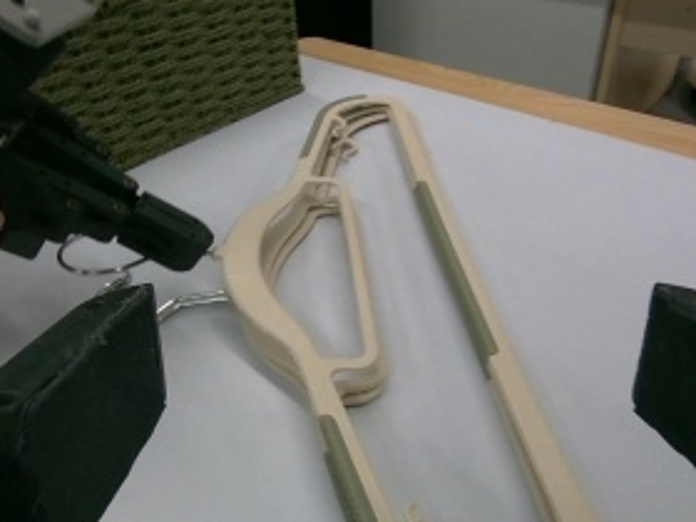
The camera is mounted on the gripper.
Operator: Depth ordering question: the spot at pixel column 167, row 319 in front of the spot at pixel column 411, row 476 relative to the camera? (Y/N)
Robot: N
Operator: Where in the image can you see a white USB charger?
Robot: I can't answer that: there isn't a white USB charger in the photo.
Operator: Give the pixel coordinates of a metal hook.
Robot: column 90, row 269
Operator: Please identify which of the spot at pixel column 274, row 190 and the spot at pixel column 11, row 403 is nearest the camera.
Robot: The spot at pixel column 274, row 190 and the spot at pixel column 11, row 403 differ in depth, and the closer of them is the spot at pixel column 11, row 403.
